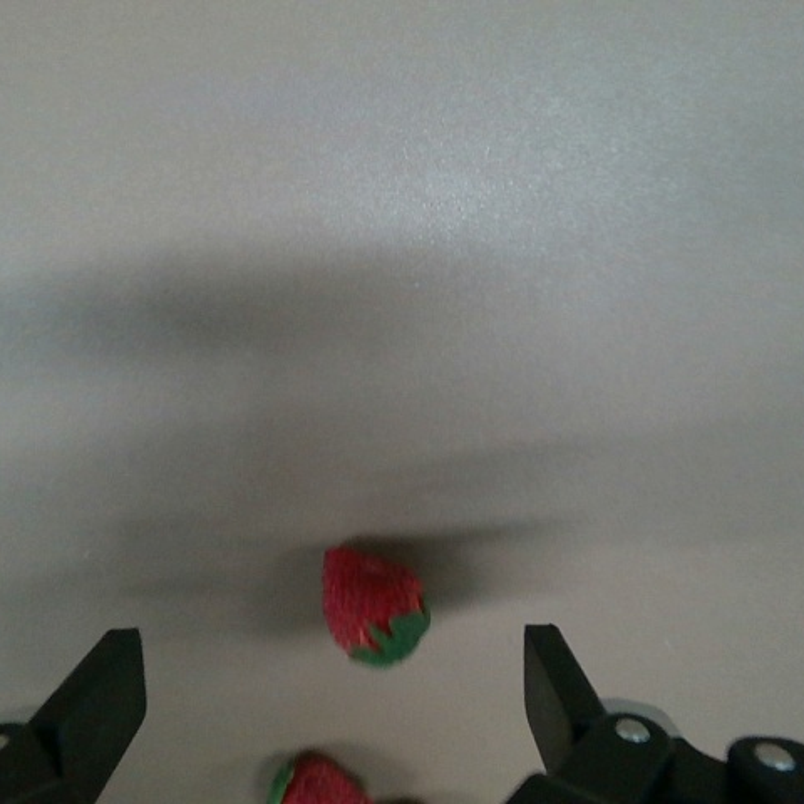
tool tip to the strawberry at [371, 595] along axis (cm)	3.2
